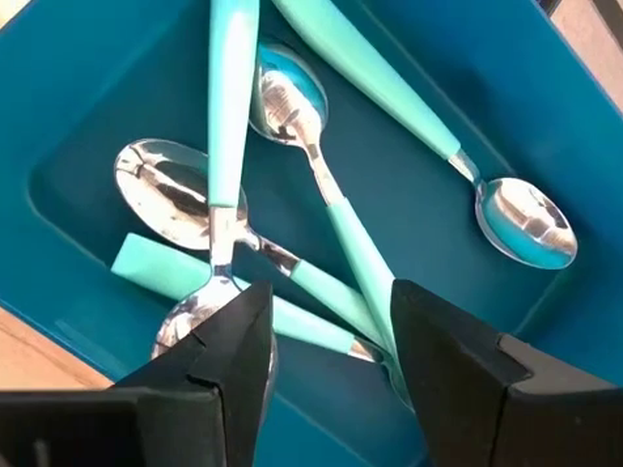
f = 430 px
Input: Distance of the teal bin @ 3,168 from the lens? A rough figure will do. Use a full sentence.
Output: In camera coordinates, the teal bin @ 3,168 has a depth of 0.16 m.
Input: Does point 246,233 appear closer to the camera than point 471,172 in this picture?
Output: Yes.
Input: Point 142,161 vs point 518,271, which is nearer the lens? Use a full sentence.
Output: From the camera's viewpoint, the closer of point 142,161 and point 518,271 is point 142,161.
Input: Distance from the teal bin @ 3,168 to point 246,233? A rough figure will do. Use a full sentence.
Output: A straight line from point 246,233 to the teal bin @ 3,168 would be 0.10 m long.
Input: If I'm looking through this camera, how far away is point 34,359? A rough figure will do. Use a full sentence.
Output: The depth at point 34,359 is 0.18 m.
Input: Tell me the distance between point 380,181 and point 518,271. A rough figure will do. Use a full sentence.
Output: distance from point 380,181 to point 518,271 is roughly 0.10 m
Input: From this vantage point, how far off is point 321,305? A rough figure will do. Use a full sentence.
Output: Point 321,305 has a depth from the camera of 0.20 m.
Input: Looking at this photo, what's the depth of point 380,181? A rough figure will do. Use a full sentence.
Output: Looking through the camera, point 380,181 is about 0.21 m away.
